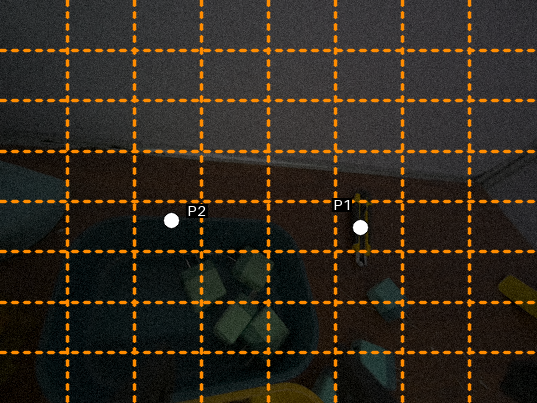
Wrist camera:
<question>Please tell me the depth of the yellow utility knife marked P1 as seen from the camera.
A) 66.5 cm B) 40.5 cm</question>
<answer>B</answer>
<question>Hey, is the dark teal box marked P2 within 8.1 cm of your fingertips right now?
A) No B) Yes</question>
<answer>A</answer>
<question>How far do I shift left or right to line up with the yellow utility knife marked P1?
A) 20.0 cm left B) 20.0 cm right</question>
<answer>B</answer>
